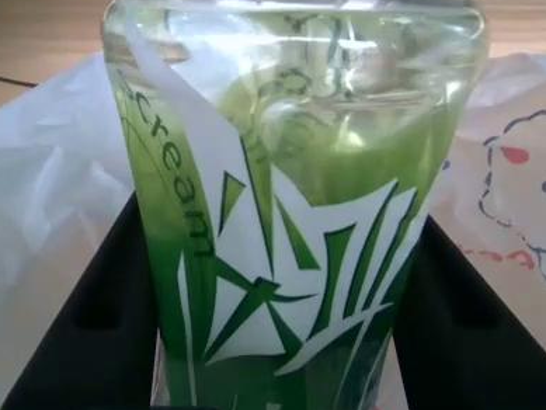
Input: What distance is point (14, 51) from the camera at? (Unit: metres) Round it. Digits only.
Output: 0.44
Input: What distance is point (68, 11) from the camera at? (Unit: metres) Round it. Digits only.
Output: 0.41
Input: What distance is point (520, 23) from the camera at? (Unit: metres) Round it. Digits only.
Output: 0.37
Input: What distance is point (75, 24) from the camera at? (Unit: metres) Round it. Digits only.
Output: 0.42
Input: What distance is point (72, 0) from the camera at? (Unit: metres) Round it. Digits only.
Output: 0.41
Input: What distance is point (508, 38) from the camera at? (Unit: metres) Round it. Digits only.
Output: 0.37
